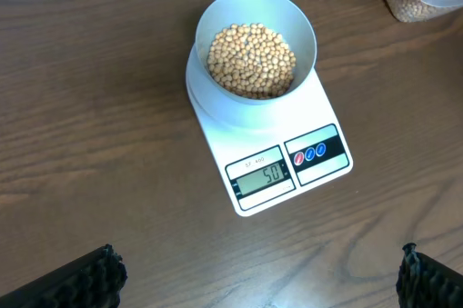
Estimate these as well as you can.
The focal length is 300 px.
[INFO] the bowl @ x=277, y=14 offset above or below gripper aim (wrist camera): Up: 7.7cm.
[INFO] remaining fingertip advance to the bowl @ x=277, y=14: 27.8cm.
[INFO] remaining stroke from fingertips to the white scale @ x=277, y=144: 24.4cm.
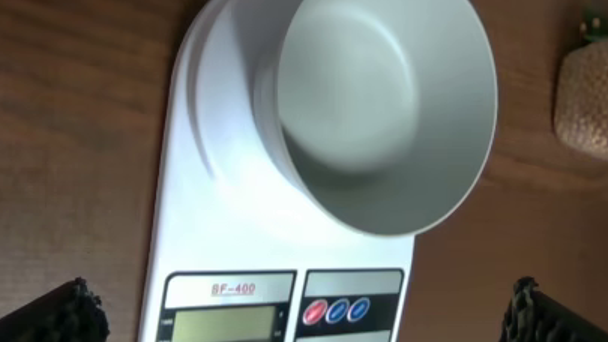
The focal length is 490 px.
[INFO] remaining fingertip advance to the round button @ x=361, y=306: 13.9cm.
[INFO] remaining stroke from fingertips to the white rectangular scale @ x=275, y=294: 11.9cm.
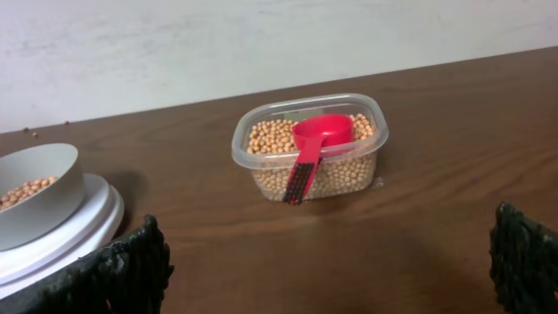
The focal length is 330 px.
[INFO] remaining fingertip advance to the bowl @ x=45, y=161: 23.6cm.
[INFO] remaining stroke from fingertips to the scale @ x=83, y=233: 16.6cm.
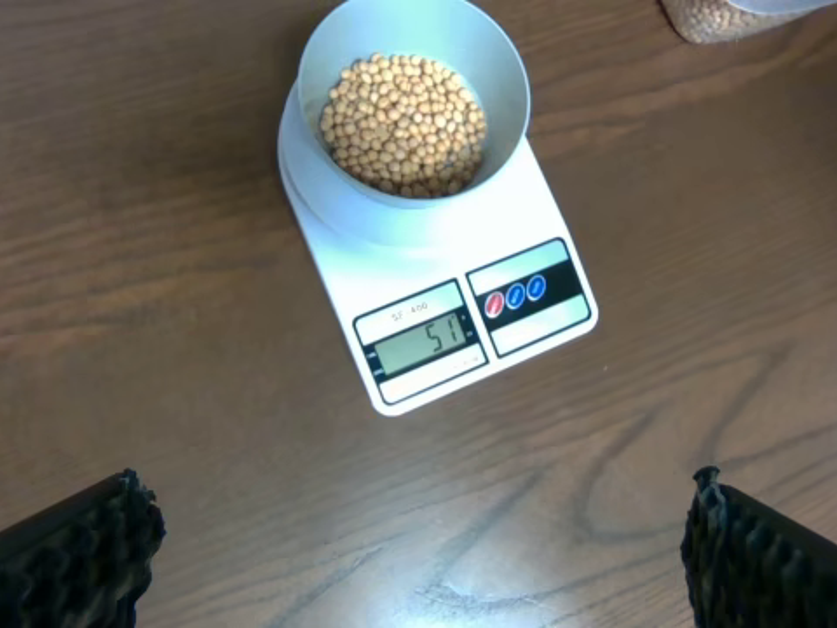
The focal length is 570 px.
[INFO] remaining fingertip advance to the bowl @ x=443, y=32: 28.3cm.
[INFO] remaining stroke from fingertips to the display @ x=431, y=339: 22.6cm.
